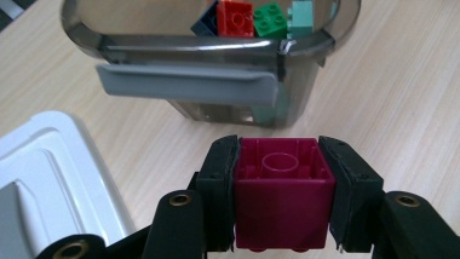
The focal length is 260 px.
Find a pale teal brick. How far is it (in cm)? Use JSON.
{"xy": [302, 12], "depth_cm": 24.9}
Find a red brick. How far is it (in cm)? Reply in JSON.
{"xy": [237, 17], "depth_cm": 23.7}
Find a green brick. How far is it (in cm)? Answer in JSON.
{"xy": [272, 18], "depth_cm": 26.2}
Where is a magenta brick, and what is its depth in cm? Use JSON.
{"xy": [282, 196], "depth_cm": 7.8}
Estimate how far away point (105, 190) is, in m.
0.235
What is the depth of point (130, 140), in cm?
26.1
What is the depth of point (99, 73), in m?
0.133
